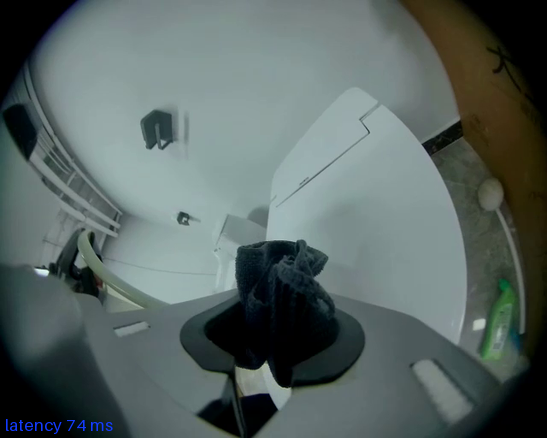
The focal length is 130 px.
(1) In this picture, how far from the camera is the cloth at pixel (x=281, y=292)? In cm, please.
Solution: 7.3cm
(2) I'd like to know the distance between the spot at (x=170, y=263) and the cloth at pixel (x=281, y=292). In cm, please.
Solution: 279.7cm
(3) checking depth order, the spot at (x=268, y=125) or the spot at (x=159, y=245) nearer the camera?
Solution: the spot at (x=268, y=125)
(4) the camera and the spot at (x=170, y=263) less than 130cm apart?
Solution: nope
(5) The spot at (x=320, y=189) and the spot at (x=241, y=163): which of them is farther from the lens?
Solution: the spot at (x=241, y=163)
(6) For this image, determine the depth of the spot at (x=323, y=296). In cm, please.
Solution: 6.8cm
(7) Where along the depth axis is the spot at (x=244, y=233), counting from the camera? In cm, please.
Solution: 83.4cm
